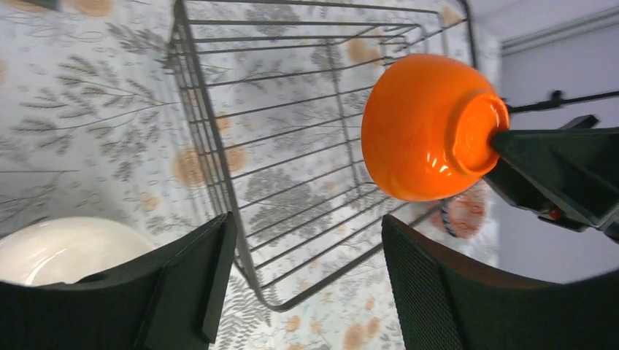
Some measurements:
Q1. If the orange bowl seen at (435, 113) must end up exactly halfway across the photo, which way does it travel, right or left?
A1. left

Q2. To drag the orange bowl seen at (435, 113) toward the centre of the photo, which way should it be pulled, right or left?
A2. left

